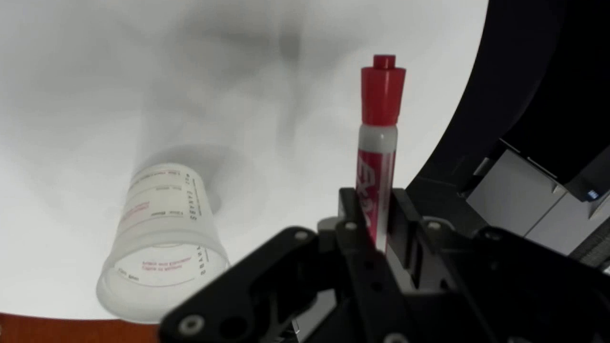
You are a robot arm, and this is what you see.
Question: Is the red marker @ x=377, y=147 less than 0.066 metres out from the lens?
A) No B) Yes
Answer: A

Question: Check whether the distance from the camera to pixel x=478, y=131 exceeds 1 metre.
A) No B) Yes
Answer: A

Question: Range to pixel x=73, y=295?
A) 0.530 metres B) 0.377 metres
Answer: B

